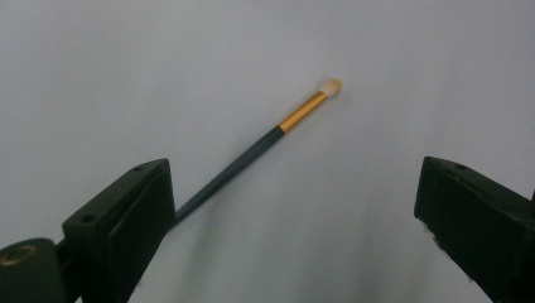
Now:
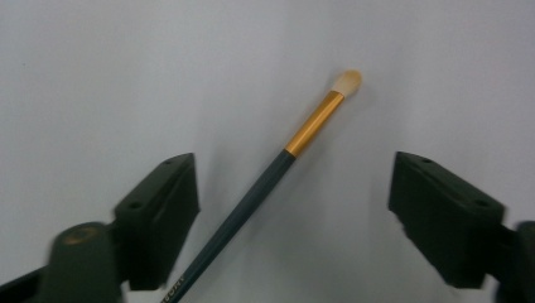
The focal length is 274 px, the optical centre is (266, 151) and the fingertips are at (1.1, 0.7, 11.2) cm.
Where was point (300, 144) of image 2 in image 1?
[290, 123]
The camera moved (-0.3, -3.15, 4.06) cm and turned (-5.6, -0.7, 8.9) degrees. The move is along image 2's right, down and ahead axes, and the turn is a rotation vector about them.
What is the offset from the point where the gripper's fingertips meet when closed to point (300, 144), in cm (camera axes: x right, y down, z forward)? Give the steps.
In image 1: (290, 123)
Lens distortion: small
Without the rotation = (290, 123) rotated by (5.6, 0.7, -8.9) degrees = (287, 92)
Parallax in y = 92 − 144 = -52 px
Pixels from centre = 92 − 151 = -59 px
Depth = (focal length × move down − pixels from centre × move ahead) / parallax = (274 × (-3.15) − (-59) × 4.06) / (-52) = (-863.1 − (-239.54)) / (-52) = -623.56 / (-52) = 12.0 cm
Right of the camera = (x − centre x) × depth / focal length = (300 − 266) × 12.0 / 274 = 1.5 cm
Down from the camera = (y − centre y) × depth / focal length = (144 − 151) × 12.0 / 274 = -0.3 cm
From the fingertips = (right, down, depth) − fingertips = (1.5, -0.3, 12.0) − (1.1, 0.7, 11.2) = (0.4, -1.0, 0.8) cm
Between the fingers? maybe
